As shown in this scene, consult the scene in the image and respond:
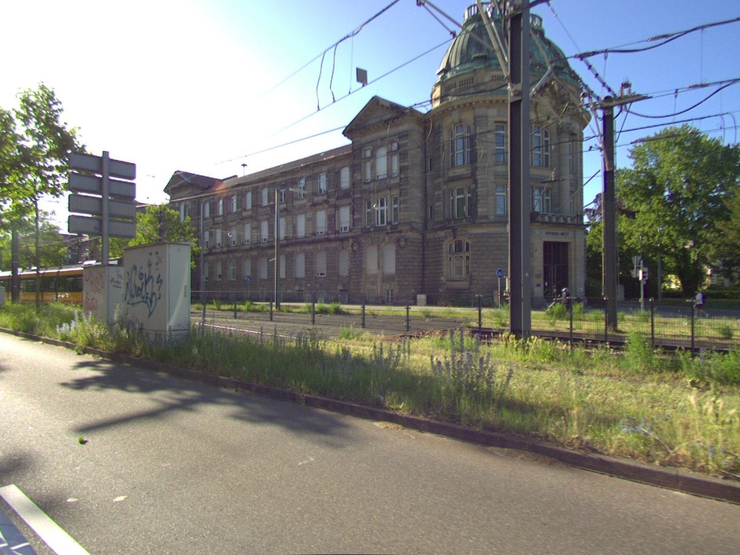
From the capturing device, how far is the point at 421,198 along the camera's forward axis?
43390 mm

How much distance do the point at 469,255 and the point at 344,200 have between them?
15654 mm

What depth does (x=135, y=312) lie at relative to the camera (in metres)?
9.47

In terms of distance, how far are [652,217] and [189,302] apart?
76234 millimetres

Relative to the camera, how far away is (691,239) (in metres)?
57.0

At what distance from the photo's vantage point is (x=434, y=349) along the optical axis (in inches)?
394

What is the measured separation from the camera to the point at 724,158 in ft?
189

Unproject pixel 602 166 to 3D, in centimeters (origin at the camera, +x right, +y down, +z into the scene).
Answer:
(744, -347, 1516)

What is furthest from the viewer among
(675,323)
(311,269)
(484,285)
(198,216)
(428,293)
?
(198,216)

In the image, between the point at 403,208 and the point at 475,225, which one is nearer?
the point at 475,225

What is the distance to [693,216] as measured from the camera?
56832 millimetres

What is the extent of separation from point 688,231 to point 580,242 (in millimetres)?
26346

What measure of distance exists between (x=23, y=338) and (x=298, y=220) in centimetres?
4236

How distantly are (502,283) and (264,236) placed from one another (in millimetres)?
31573

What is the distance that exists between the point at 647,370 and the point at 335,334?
8.42m

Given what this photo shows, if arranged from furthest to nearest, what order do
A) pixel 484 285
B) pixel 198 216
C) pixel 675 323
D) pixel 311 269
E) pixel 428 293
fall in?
pixel 198 216, pixel 311 269, pixel 428 293, pixel 484 285, pixel 675 323

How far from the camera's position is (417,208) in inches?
1688

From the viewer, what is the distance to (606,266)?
49.5 ft

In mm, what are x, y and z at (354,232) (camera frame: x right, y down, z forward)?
(-1600, -4417, 46362)

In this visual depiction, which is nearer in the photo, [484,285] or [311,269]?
[484,285]

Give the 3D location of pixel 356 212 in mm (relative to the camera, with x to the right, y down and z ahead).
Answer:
(-1369, -6361, 46440)

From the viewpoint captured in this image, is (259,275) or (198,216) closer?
(259,275)

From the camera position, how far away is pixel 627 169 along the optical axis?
65563 millimetres
